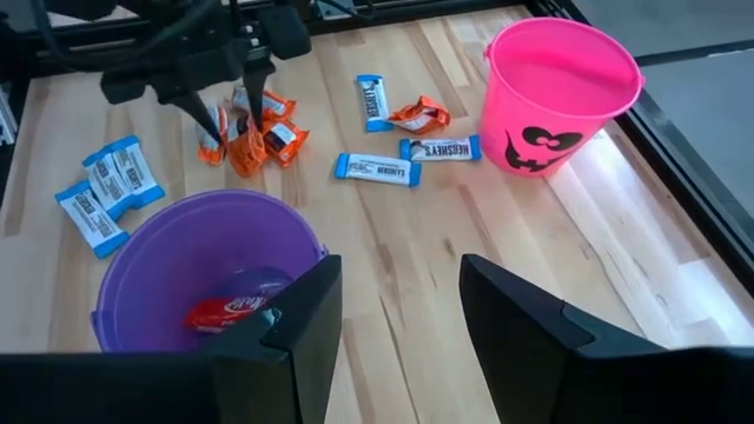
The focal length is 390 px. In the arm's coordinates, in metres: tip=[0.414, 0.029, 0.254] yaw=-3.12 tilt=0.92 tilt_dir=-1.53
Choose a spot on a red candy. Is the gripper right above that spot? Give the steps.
Red candy: pixel (216, 313)
Spot straight below the gripper: (393, 391)
Offset right in the image ≈ -0.154 m
Offset up in the image ≈ 0.056 m
Image right, in the arm's axes = (cos(yaw), sin(yaw)) = (cos(-3.12), sin(-3.12)) = (-1.000, -0.022)
Image up, in the arm's axes = (-sin(yaw), cos(yaw)) = (0.022, -1.000)
Move = offset right × image right + offset up × image up = -0.154 × (-1.000, -0.022) + 0.056 × (0.022, -1.000) = (0.155, -0.053) m
New position = tip + move = (0.414, 0.029) + (0.155, -0.053) = (0.569, -0.024) m
Length of the move = √(0.155² + (-0.053)²) = 0.164 m
Lined up (within 0.02 m)? 0.164 ≥ 0.02, so no
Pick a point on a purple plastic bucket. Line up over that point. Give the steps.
Purple plastic bucket: pixel (226, 233)
Spot straight below the gripper: (393, 391)
Offset right in the image ≈ -0.139 m
Offset up in the image ≈ 0.110 m
Image right, in the arm's axes = (cos(yaw), sin(yaw)) = (cos(-3.12), sin(-3.12)) = (-1.000, -0.022)
Image up, in the arm's axes = (-sin(yaw), cos(yaw)) = (0.022, -1.000)
Move = offset right × image right + offset up × image up = -0.139 × (-1.000, -0.022) + 0.110 × (0.022, -1.000) = (0.141, -0.107) m
New position = tip + move = (0.414, 0.029) + (0.141, -0.107) = (0.555, -0.078) m
Length of the move = √(0.141² + (-0.107)²) = 0.177 m
Lined up already (within 0.02 m)? 0.177 ≥ 0.02, so no
